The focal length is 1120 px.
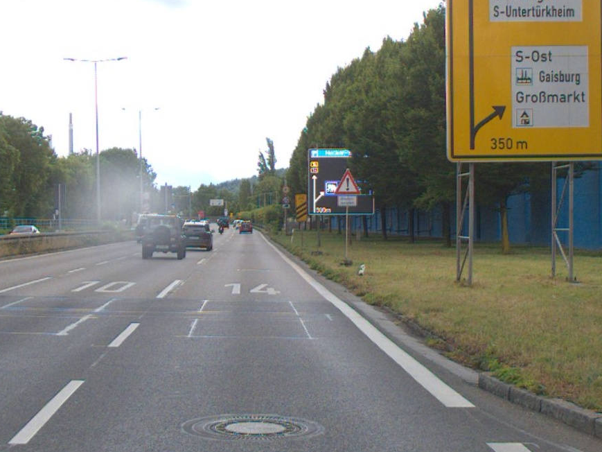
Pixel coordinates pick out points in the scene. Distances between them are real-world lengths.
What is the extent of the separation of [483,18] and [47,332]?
11675mm

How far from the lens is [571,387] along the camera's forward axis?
30.5ft

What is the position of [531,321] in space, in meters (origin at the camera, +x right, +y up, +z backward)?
(3.14, -1.23, -15.29)

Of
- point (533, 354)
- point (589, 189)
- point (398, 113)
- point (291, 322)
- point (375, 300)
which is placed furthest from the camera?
point (589, 189)

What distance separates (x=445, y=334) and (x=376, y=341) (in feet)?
3.30

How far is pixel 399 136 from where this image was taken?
147ft

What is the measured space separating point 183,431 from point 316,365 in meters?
3.94

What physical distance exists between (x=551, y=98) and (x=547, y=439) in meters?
15.5

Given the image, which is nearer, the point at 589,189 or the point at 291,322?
the point at 291,322

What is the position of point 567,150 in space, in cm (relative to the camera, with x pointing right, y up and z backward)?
(535, 146, -2264)

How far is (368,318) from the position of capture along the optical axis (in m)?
17.7

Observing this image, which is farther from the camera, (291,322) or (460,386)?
(291,322)

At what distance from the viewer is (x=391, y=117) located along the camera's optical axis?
45778 millimetres

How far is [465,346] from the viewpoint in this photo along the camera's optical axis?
1362 centimetres

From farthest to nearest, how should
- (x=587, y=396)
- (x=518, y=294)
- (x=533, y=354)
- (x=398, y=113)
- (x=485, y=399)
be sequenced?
(x=398, y=113) > (x=518, y=294) > (x=533, y=354) > (x=485, y=399) > (x=587, y=396)

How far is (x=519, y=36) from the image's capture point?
2260 centimetres

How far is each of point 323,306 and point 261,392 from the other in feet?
33.7

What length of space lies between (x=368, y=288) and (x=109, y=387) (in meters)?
14.2

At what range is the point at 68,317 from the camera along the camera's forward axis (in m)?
17.3

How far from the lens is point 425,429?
8270 mm

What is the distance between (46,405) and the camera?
30.0 feet

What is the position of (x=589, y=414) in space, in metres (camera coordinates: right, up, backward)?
(2.17, -1.35, -8.49)
